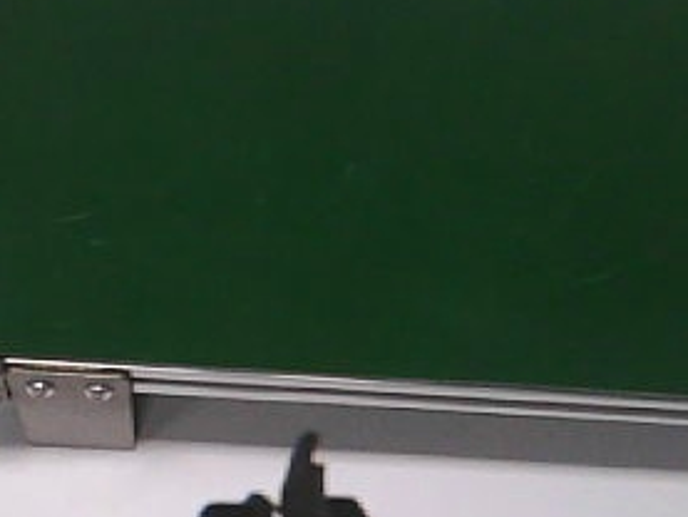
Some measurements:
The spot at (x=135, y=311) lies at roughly 32.9 centimeters from the camera.
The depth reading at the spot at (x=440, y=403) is 33.8 centimeters.
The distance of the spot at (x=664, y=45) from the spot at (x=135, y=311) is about 18.5 centimeters.
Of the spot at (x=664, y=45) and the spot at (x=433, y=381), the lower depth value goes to the spot at (x=433, y=381).
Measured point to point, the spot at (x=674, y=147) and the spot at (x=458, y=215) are 7.1 centimeters apart.
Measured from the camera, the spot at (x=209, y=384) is 32.9 centimeters away.
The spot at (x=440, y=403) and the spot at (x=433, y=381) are 0.9 centimeters apart.
